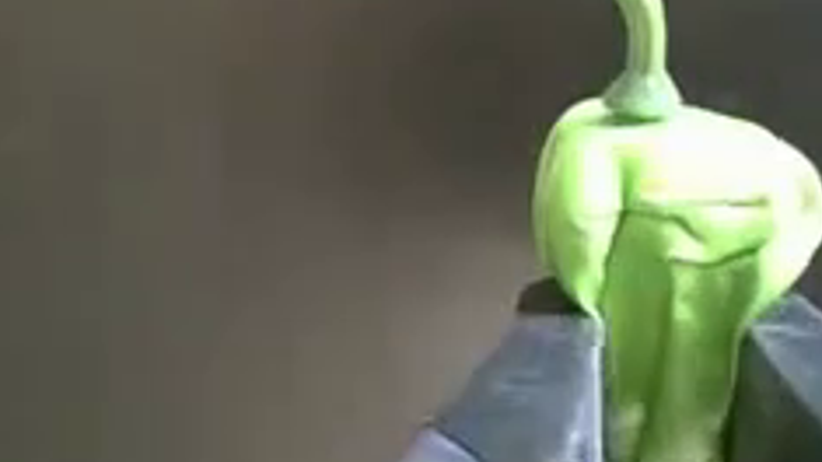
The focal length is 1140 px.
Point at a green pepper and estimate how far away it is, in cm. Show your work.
Pixel: (676, 194)
Opposite edges: (537, 192), (784, 289)
Span in pixels = √((784 − 537)² + (289 − 192)²) = 265 px
Real span ≈ 2.4 cm
Depth = focal length × real span / span in pixels = 1140 × 2.4 / 265 = 10.3 cm
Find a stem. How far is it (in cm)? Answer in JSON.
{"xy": [645, 96], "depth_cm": 10.8}
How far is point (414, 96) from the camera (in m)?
0.175
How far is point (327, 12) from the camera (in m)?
0.172
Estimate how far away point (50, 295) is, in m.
0.178
